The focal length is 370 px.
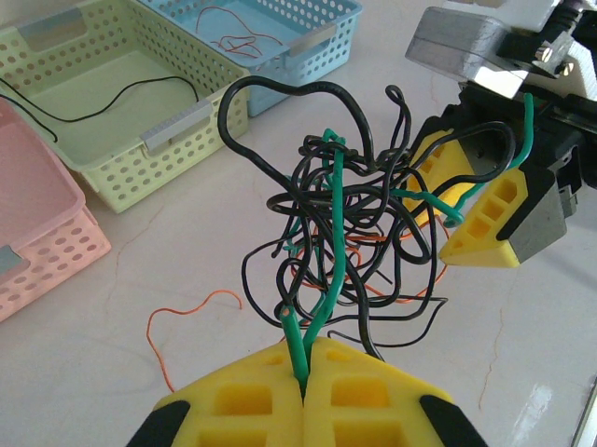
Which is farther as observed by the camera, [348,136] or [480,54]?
[348,136]

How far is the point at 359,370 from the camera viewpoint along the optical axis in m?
0.07

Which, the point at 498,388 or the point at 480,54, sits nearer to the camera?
the point at 480,54

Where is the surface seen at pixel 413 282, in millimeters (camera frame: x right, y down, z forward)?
(110, 57, 353)

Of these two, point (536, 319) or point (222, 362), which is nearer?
point (222, 362)

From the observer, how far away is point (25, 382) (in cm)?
30.2

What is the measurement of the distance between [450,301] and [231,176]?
0.880ft

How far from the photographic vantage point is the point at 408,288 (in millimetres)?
350

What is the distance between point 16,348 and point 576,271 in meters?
0.53

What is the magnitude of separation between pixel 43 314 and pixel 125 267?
0.08 meters

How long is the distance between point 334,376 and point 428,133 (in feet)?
0.61

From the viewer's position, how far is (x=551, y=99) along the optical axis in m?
0.18

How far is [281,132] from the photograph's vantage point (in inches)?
18.41

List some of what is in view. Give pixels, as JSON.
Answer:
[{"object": "smooth green plastic-coated cable", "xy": [339, 242]}]

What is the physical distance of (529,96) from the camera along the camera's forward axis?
0.18 m

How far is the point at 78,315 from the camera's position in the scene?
33.4 centimetres

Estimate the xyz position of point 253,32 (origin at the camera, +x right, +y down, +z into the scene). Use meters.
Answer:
(-0.074, -0.311, 0.592)

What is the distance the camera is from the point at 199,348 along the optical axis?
318 millimetres
